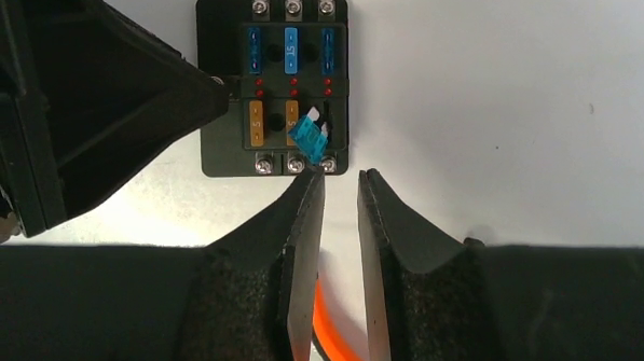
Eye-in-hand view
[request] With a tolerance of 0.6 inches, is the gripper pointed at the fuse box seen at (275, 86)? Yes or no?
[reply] No.
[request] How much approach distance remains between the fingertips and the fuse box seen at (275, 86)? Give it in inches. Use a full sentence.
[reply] For the fingertips to be even with the fuse box seen at (275, 86), the arm must advance 2.0 inches.
